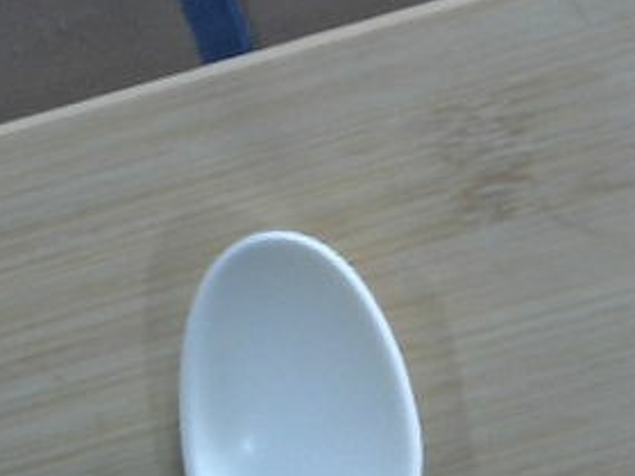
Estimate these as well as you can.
Q1. Distance of the spot at pixel (388, 393) from the lens, in cm? Reply in plain English.
A1. Along the camera's viewing axis, the spot at pixel (388, 393) is 15.4 centimetres out.

Q2. Distance of the spot at pixel (545, 250) from the lens, in cm? Reply in plain English.
A2. Along the camera's viewing axis, the spot at pixel (545, 250) is 15.7 centimetres out.

Q3. Distance of the spot at pixel (57, 66) from the lens, in cm? Reply in plain English.
A3. Along the camera's viewing axis, the spot at pixel (57, 66) is 17.1 centimetres out.

